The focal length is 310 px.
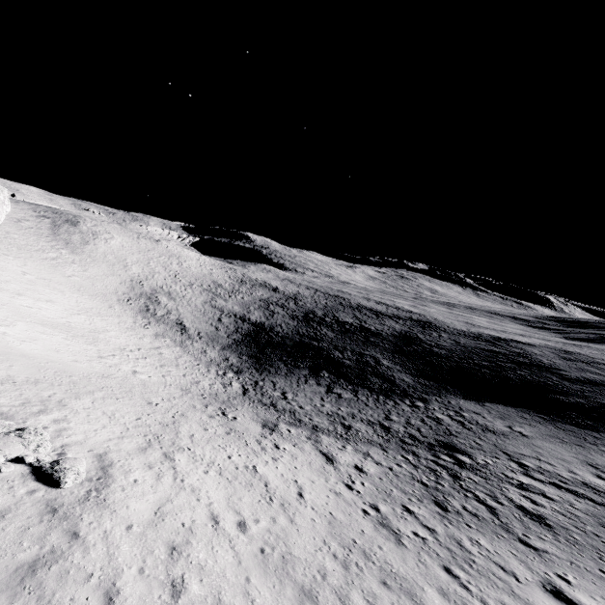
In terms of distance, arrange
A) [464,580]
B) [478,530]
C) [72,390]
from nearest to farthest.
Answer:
1. [464,580]
2. [478,530]
3. [72,390]

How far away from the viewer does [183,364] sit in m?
38.1

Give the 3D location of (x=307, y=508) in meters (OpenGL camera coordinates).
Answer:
(0.21, -8.94, -13.40)

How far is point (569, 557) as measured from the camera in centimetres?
1259

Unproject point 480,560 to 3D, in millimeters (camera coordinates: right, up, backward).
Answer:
(6737, -9798, -11707)

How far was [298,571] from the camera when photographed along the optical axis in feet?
30.9

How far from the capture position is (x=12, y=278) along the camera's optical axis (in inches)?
1416

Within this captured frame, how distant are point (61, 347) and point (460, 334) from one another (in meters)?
72.6

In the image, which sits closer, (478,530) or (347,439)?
(478,530)

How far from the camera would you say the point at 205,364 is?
4108 centimetres

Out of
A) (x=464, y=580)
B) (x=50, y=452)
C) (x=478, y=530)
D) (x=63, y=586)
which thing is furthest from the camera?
(x=478, y=530)

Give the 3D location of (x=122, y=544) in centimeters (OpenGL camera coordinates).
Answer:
(-503, -676, -861)

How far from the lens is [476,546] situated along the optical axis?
41.2ft

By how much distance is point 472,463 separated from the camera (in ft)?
70.8

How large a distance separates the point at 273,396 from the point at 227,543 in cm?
2384

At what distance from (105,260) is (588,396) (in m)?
79.2

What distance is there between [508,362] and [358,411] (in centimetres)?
3464

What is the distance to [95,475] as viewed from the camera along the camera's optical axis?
11.5m

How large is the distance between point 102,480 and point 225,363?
32.6 meters

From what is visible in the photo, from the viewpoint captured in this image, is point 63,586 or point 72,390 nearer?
point 63,586

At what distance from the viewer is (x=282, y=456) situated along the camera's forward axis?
61.5 feet

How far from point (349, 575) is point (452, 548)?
5161 millimetres

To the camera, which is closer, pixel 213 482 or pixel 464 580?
pixel 464 580
